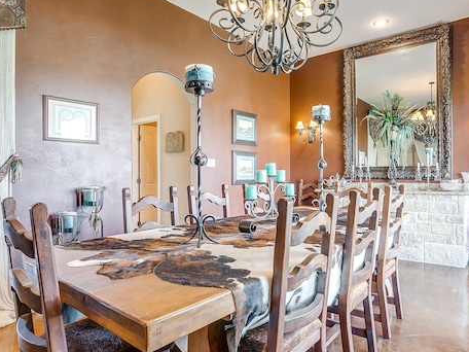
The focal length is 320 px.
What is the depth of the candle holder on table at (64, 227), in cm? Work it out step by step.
Endpoints: (49, 219), (83, 219)
True span ≈ 28.2 cm
Span in pixels = 83 − 49 = 34 px
Distance = focal length × true span / span in pixels = 320 × 28.2 / 34 = 265.4 cm
